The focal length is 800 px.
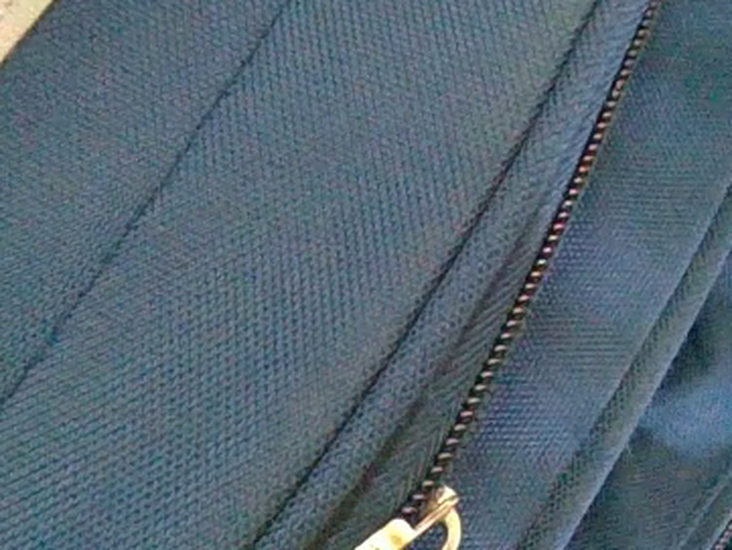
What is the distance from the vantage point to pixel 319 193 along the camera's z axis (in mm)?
94

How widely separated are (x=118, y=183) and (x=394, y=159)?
33mm

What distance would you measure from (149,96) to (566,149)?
0.169 ft

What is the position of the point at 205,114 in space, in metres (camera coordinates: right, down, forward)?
(-0.020, -0.020, 0.100)

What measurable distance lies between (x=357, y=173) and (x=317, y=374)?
0.03 m

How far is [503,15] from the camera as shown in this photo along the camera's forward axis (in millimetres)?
101

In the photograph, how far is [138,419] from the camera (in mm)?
85

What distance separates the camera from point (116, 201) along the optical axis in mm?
95

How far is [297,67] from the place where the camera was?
100 mm

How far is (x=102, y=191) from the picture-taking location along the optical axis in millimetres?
96

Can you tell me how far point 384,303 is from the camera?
0.09 meters

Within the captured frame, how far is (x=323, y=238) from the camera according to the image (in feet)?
0.30

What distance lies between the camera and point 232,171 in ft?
0.31

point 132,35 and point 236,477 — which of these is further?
point 132,35

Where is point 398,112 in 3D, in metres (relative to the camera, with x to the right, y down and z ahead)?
(0.004, -0.019, 0.097)

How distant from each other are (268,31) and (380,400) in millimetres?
49

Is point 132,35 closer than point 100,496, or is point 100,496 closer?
point 100,496

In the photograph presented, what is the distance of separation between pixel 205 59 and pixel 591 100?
48mm

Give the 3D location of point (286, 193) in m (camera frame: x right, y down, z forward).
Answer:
(-0.009, -0.009, 0.094)
